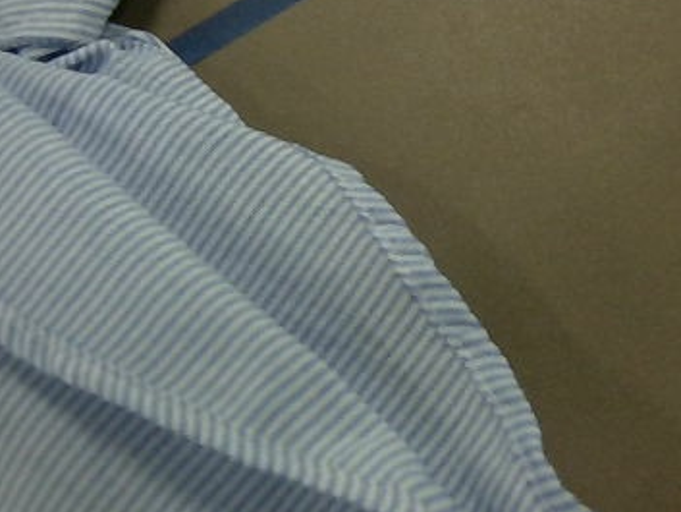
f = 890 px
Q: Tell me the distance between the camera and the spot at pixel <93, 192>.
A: 18 cm.
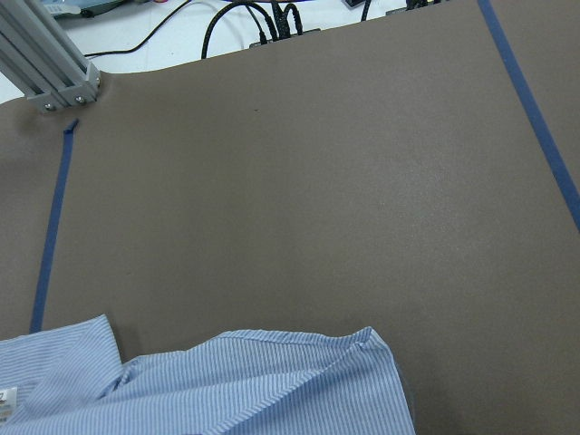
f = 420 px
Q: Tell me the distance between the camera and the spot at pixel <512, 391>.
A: 24 cm.
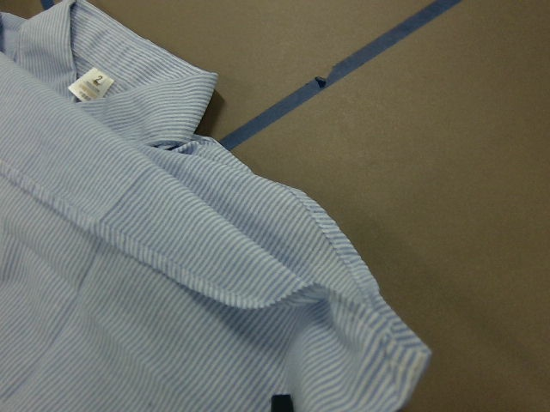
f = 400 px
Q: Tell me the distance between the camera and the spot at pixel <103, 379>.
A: 18 cm.
